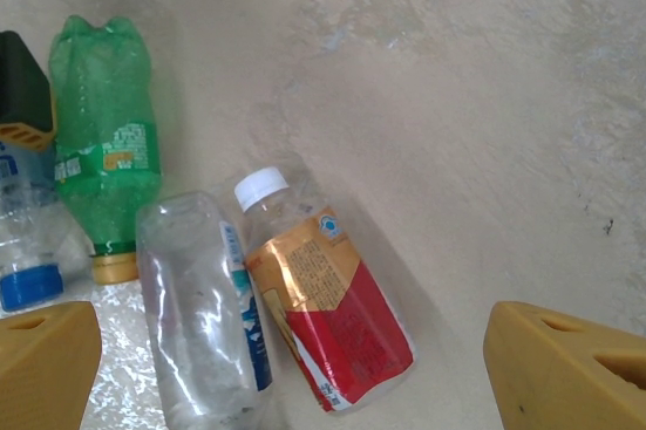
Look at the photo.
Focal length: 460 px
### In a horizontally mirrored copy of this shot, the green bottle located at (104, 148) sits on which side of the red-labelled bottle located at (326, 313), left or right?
Right.

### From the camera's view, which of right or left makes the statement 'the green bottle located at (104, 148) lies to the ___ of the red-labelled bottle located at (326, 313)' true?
Left.

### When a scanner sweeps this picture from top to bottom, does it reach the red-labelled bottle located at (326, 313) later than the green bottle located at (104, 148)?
Yes.

